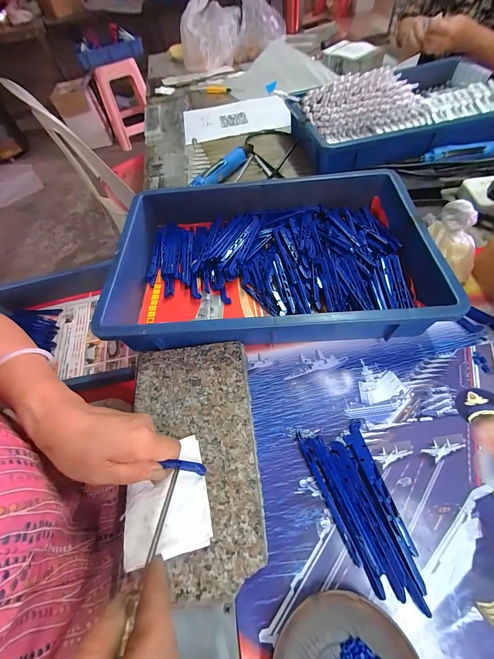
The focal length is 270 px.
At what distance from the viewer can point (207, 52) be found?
1014 millimetres

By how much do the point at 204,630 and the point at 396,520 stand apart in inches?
7.58

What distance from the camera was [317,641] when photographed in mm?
217

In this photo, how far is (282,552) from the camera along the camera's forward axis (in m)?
0.252

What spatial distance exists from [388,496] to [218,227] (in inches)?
17.60

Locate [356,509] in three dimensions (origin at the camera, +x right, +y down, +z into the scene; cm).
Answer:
(10.6, 17.5, 26.0)

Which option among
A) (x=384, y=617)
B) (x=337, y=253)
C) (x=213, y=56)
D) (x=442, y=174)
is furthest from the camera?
(x=213, y=56)

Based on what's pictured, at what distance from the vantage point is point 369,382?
0.333 metres

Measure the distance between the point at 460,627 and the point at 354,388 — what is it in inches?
8.25

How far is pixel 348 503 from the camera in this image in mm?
262

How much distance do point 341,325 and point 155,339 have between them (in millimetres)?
218

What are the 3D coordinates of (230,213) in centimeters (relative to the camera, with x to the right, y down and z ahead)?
(-3.1, -21.6, 49.7)

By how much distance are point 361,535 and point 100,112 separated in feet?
9.290

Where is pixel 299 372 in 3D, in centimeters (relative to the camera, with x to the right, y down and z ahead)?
(6.8, 5.6, 34.6)

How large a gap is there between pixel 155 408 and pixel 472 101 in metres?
0.861

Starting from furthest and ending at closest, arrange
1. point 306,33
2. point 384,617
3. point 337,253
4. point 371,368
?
point 306,33 > point 337,253 > point 371,368 > point 384,617

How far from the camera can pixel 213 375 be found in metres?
0.327

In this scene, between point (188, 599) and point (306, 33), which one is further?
point (306, 33)

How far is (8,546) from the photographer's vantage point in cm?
17.0

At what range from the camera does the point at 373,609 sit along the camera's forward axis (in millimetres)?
217

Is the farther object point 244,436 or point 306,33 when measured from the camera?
point 306,33

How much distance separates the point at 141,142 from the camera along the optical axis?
2149mm

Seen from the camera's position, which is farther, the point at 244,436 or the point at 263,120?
the point at 263,120
